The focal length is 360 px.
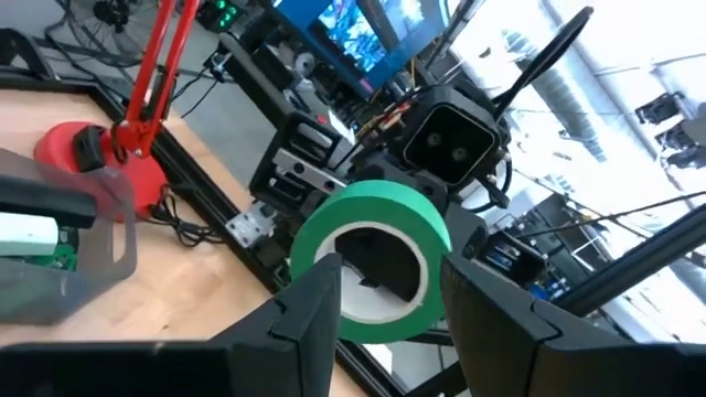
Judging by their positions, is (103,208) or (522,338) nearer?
(522,338)

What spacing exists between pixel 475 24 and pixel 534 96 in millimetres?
1106

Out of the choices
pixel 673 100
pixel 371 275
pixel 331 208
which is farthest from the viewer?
pixel 673 100

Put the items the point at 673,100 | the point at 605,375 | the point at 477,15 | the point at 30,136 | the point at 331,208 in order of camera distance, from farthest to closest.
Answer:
the point at 477,15 > the point at 673,100 > the point at 30,136 > the point at 331,208 > the point at 605,375

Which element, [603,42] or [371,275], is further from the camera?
[603,42]

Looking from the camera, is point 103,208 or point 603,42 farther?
point 603,42

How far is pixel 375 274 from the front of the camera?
0.15 metres

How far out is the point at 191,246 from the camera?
49.7 cm

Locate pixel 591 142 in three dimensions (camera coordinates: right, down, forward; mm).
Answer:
(2603, -657, 3907)

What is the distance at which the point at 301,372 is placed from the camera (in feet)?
0.20

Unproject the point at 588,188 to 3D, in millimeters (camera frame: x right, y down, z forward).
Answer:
(2632, -162, 4009)

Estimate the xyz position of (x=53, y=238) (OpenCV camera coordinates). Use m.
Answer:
(-0.246, 0.030, 0.287)

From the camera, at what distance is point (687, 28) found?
2.87 metres

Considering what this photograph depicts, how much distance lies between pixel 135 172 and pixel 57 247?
15.7 centimetres

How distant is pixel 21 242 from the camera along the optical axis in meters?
0.27

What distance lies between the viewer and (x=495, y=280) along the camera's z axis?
0.275 feet

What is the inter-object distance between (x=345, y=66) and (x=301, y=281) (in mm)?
1166

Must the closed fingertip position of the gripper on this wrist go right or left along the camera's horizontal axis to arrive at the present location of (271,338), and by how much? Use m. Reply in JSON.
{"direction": "left", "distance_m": 0.024}

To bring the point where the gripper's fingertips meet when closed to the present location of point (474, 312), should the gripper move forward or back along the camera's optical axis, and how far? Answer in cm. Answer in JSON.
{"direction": "back", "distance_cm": 2.9}

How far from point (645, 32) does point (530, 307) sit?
14.102ft

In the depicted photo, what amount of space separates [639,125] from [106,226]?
448.7 cm

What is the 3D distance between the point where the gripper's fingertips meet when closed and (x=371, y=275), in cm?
4.3

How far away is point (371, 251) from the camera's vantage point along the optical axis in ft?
0.50

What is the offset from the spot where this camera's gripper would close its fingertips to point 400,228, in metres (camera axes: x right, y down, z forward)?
(0.006, -0.010, 0.016)

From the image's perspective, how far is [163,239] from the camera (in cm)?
46.9

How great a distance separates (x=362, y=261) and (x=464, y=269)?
0.07 m

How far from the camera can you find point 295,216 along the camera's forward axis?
8.51 inches
